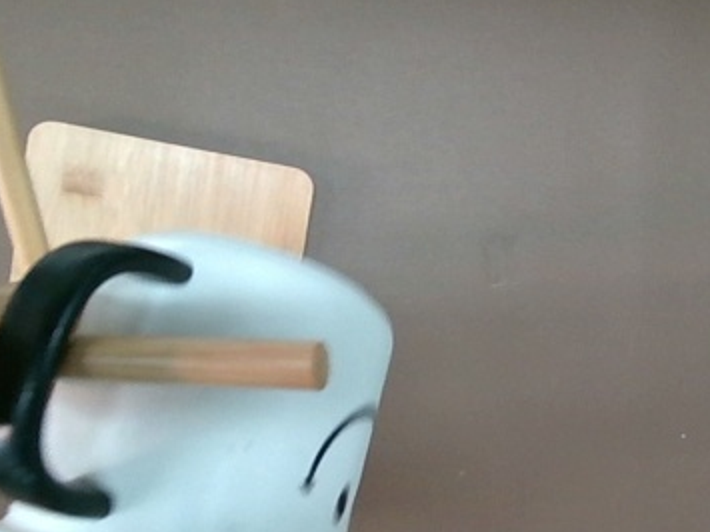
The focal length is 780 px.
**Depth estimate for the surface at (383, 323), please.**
0.213 m

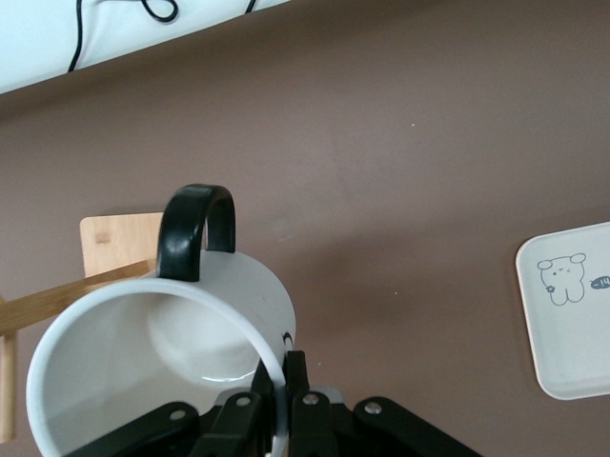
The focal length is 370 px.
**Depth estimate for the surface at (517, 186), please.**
0.469 m

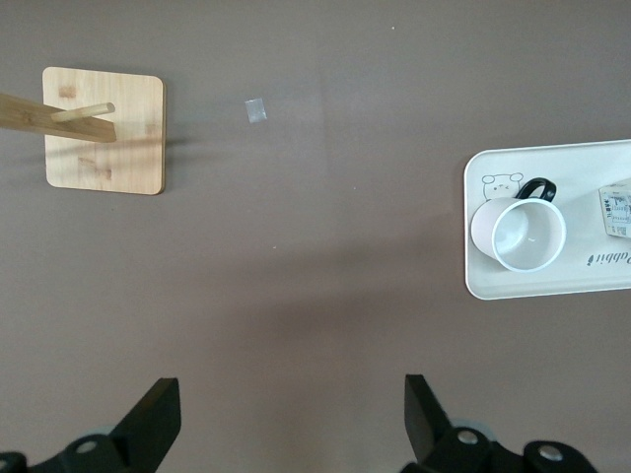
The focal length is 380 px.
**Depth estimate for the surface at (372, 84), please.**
0.525 m

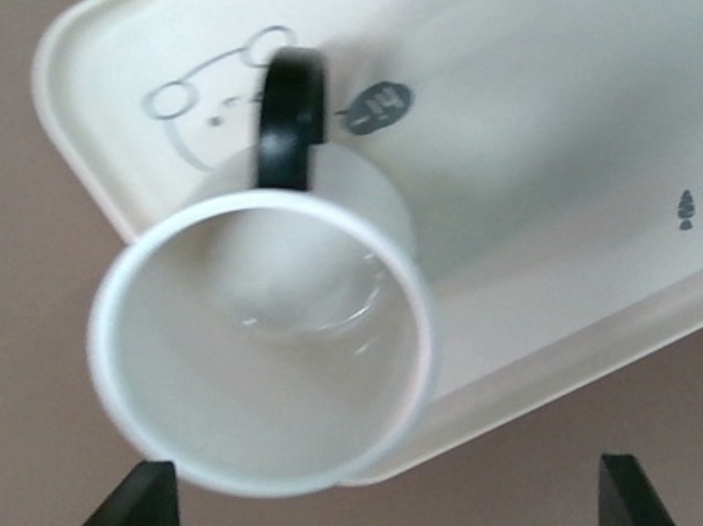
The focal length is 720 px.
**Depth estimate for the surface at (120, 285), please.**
0.201 m

